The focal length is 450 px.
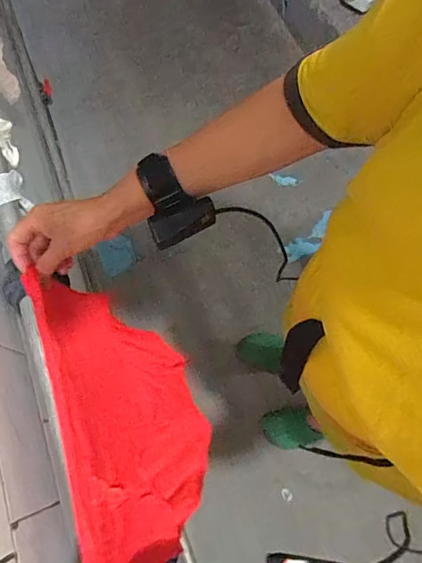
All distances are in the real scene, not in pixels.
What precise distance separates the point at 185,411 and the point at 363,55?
0.517 meters

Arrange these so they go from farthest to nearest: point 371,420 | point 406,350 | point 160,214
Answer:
point 160,214 → point 371,420 → point 406,350

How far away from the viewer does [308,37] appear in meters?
1.581

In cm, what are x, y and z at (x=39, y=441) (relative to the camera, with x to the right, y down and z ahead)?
(-22.4, 20.6, 58.5)

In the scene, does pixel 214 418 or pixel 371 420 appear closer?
pixel 371 420

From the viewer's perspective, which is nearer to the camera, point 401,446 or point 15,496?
point 401,446

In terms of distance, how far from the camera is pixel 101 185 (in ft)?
5.182

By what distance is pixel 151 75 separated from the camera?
161.5 cm

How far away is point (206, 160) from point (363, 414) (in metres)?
0.270

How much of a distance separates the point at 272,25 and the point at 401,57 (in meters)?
1.487

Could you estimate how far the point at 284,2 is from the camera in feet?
5.162

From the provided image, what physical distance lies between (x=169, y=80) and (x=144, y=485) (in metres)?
1.450

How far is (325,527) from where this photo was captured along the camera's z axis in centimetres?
120.7

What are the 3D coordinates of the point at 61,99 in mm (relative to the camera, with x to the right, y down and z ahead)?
(-552, -671, 1556)

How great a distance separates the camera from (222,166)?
1.508 ft

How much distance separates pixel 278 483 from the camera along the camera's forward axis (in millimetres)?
1252

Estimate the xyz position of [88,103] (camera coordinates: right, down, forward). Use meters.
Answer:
(-0.460, -0.666, 1.591)

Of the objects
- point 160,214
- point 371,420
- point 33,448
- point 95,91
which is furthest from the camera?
point 95,91

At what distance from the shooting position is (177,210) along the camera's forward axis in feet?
1.508

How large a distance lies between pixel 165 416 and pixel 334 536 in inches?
30.78

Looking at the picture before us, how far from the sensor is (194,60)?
1.640m

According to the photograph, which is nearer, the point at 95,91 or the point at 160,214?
the point at 160,214

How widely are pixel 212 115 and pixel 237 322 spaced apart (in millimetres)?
815
